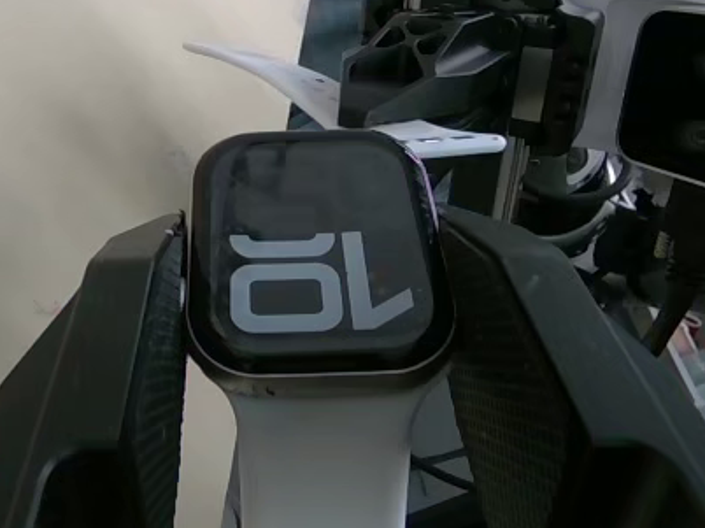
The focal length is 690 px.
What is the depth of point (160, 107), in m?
0.269
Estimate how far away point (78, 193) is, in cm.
21.0
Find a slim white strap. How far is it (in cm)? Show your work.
Location: (321, 462)
Opposite edges: (243, 497), (406, 491)
Size in pixels = sqrt((406 - 243)^2 + (497 - 491)^2) = 163 px
Physical size ≈ 2.2 cm
Distance from the camera = focal length * physical size / size in pixels = 690 * 2.2 / 163 = 9.3 cm
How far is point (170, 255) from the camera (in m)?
0.091
